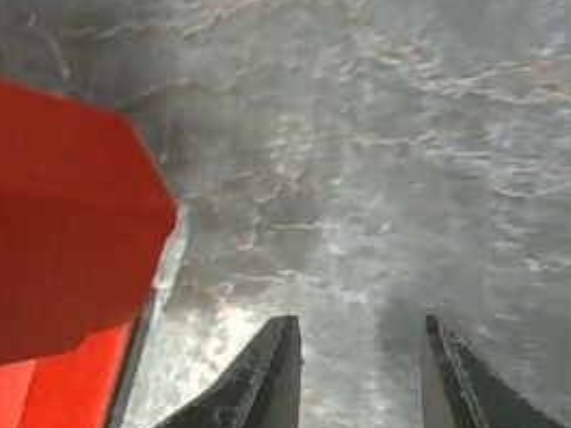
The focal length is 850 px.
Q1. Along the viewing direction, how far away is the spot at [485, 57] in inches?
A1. 6.7 in

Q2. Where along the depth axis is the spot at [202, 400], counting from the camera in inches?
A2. 4.2 in

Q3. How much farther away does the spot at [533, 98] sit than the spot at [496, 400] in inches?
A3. 2.6 in

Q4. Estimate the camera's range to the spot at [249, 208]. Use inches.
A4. 7.3 in

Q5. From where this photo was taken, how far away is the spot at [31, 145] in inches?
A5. 5.8 in

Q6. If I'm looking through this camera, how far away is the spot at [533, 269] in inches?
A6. 6.5 in

